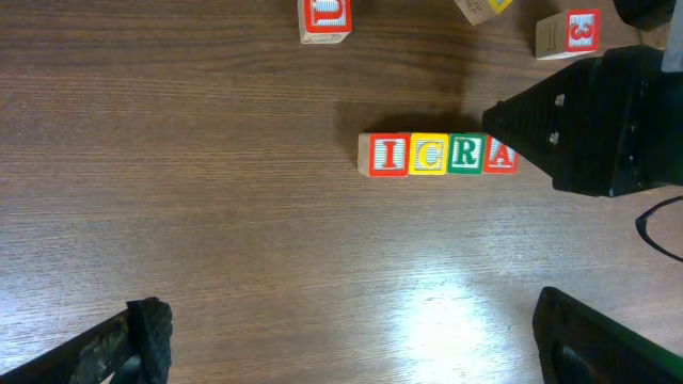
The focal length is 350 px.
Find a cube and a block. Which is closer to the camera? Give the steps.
Cube: pixel (382, 147), depth ≈ 24.4 cm
Block: pixel (326, 25), depth ≈ 22.0 cm
Compare the depths: 22.0 < 24.4
Answer: block
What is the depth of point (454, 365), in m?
0.33
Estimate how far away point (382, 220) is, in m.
0.29
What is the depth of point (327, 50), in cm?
25.2
